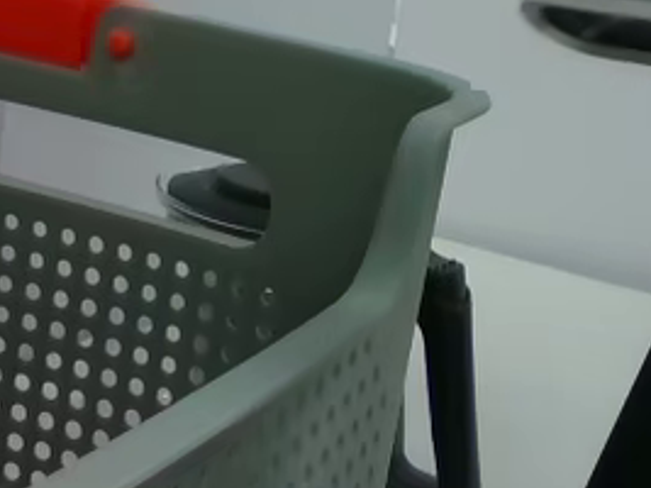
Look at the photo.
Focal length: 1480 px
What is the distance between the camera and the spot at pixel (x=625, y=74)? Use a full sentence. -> The camera's distance to the spot at pixel (x=625, y=74) comes out to 89.7 centimeters.
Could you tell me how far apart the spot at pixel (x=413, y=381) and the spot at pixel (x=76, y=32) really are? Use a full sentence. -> A straight line from the spot at pixel (x=413, y=381) to the spot at pixel (x=76, y=32) would be 26.3 centimeters long.
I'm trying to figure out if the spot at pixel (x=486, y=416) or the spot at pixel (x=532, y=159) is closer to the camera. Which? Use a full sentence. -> In the comparison between the spot at pixel (x=486, y=416) and the spot at pixel (x=532, y=159), the closer to the camera is the spot at pixel (x=486, y=416).
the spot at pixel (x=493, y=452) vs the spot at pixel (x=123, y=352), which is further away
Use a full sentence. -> Of the spot at pixel (x=493, y=452) and the spot at pixel (x=123, y=352), the one farther from the camera is the spot at pixel (x=493, y=452).
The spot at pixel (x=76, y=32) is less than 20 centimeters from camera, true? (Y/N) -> N
